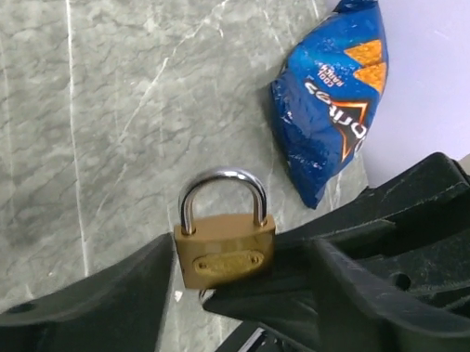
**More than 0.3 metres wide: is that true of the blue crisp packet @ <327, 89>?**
Nope.

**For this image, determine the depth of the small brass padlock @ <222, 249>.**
That's 0.133 metres.

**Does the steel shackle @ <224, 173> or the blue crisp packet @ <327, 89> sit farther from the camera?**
It's the blue crisp packet.

